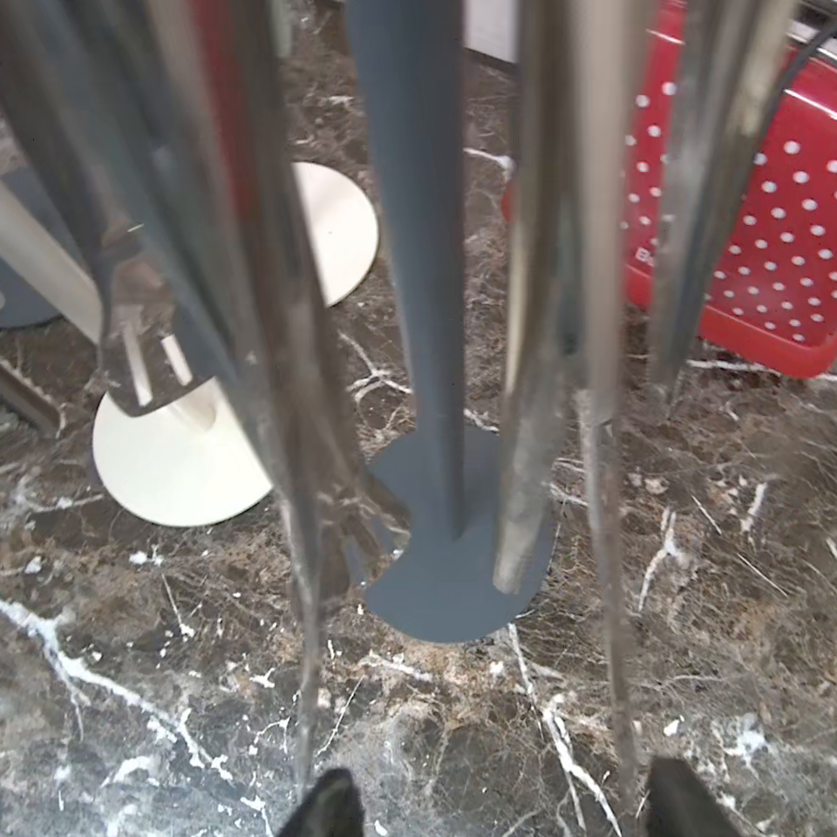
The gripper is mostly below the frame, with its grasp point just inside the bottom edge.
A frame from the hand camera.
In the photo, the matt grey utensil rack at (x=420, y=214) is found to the left of the gripper.
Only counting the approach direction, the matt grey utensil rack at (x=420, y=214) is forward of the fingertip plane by 64 mm.
